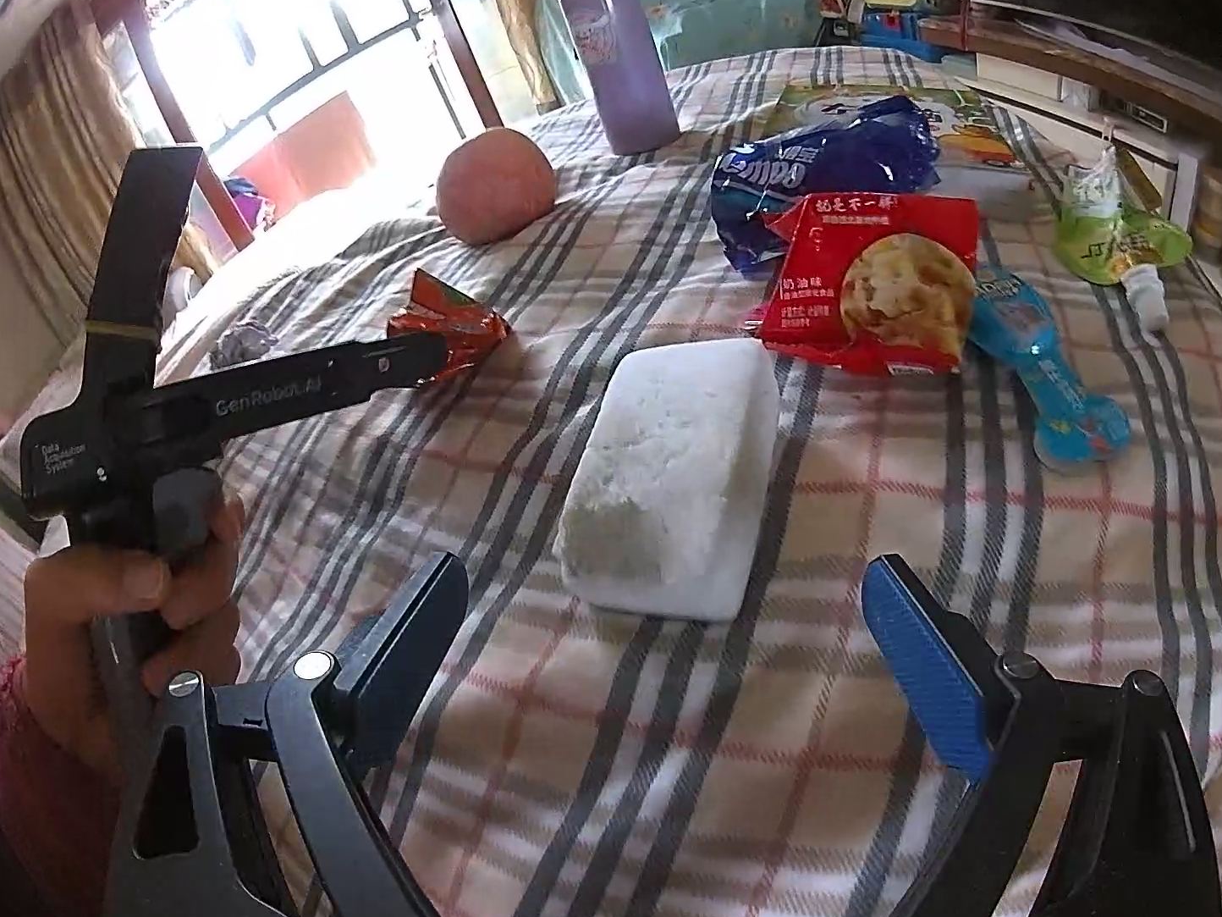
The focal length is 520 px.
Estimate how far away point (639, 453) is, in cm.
14.2
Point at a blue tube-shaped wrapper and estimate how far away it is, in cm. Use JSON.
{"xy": [1048, 380], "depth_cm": 13.9}
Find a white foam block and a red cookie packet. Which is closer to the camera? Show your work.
White foam block: pixel (674, 483), depth ≈ 13.2 cm
Red cookie packet: pixel (879, 279), depth ≈ 15.6 cm
Depths: 13.2 < 15.6
Answer: white foam block
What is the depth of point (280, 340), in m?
0.342
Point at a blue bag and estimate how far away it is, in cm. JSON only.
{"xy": [820, 177], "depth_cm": 19.6}
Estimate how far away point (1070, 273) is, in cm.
18.3
